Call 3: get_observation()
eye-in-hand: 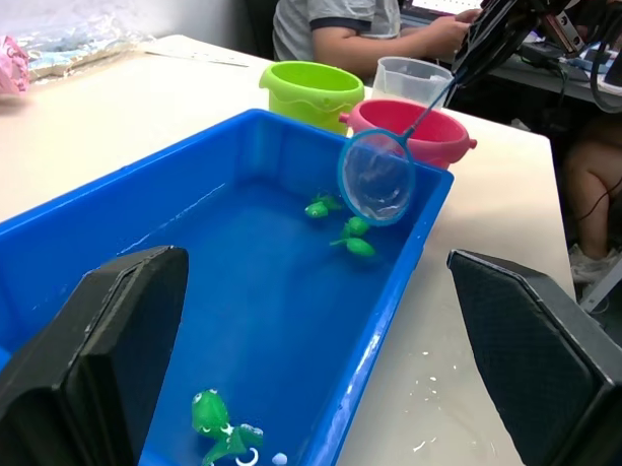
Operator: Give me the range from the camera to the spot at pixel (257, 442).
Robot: 17.8 centimeters
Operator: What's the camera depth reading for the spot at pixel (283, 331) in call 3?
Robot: 23.6 centimeters
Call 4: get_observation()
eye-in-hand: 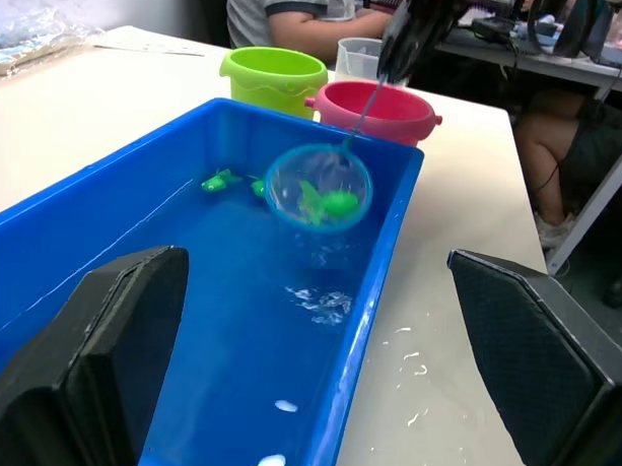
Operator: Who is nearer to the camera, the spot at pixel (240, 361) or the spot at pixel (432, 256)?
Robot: The spot at pixel (240, 361)
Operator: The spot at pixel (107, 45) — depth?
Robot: 65.7 centimeters
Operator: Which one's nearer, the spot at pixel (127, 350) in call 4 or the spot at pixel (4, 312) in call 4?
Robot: The spot at pixel (127, 350) in call 4
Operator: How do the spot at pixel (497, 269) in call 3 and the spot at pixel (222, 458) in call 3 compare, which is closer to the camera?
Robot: The spot at pixel (497, 269) in call 3
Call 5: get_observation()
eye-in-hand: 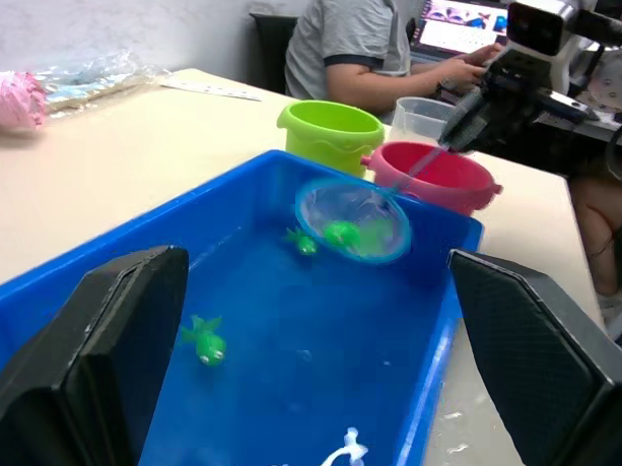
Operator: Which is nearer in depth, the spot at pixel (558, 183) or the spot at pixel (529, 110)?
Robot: The spot at pixel (529, 110)
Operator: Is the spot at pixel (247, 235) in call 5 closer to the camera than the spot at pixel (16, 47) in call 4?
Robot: Yes
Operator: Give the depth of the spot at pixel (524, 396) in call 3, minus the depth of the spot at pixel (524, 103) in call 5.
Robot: -21.8 centimeters
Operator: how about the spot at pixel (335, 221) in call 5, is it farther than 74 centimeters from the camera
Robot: No
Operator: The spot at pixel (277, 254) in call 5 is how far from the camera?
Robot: 31.9 centimeters
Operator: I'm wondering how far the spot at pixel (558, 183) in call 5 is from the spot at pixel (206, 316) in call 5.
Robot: 55.1 centimeters
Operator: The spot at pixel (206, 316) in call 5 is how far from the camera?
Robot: 25.3 centimeters
